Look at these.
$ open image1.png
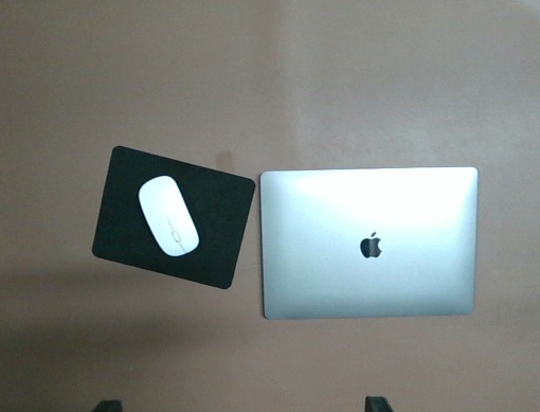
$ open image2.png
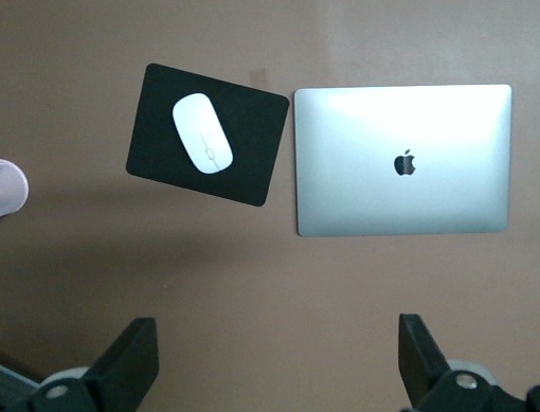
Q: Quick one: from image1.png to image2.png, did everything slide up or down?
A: up
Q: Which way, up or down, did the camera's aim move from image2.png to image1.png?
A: up
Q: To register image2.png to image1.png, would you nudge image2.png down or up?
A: down
